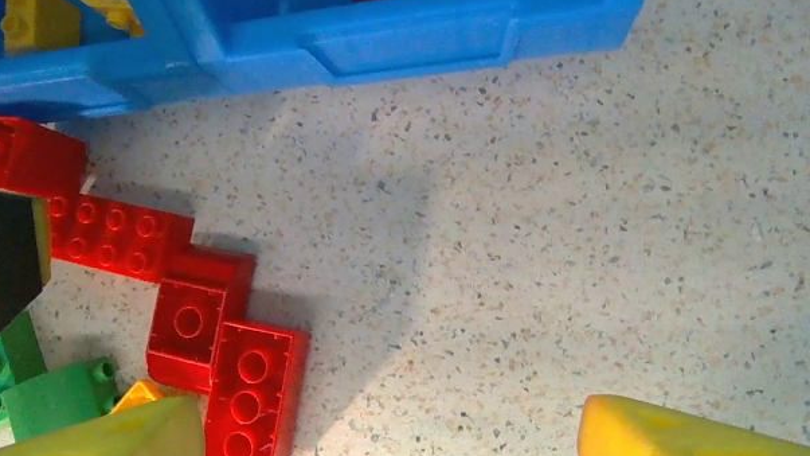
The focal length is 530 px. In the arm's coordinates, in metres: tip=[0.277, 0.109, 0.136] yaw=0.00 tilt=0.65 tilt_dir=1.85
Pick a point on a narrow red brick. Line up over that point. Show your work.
Narrow red brick: pixel (253, 405)
Going straight down, the gripper lands at: (451, 363)
Gap right in the image ≈ -0.078 m
Gap up in the image ≈ -0.016 m
Image right, in the arm's axes = (cos(yaw), sin(yaw)) = (cos(0.00), sin(0.00)) = (1.000, 0.000)
Image up, in the arm's axes = (-sin(yaw), cos(yaw)) = (0.000, 1.000)
Move = gap right * image right + gap up * image up = -0.078 * (1.000, 0.000) + (-0.016) * (0.000, 1.000) = (-0.078, -0.016) m
Target = tip + move = (0.277, 0.109) + (-0.078, -0.016) = (0.199, 0.093) m
Length of the move = sqrt((-0.078)^2 + (-0.016)^2) = 0.080 m
Lined up before moving (within 0.02 m)? 0.080 >= 0.02, so no
